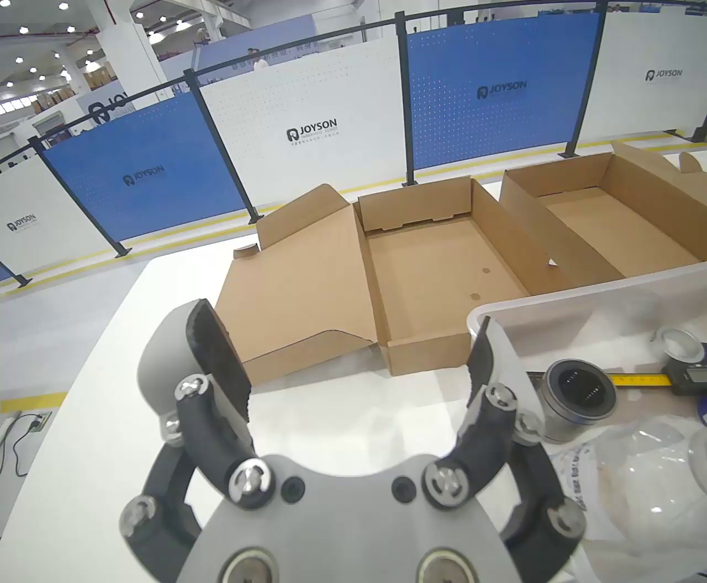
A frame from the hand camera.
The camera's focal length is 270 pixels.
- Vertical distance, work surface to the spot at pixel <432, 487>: 0.221m
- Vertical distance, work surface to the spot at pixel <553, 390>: 0.072m
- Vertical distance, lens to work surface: 0.292m
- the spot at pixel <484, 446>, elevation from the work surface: 0.207m
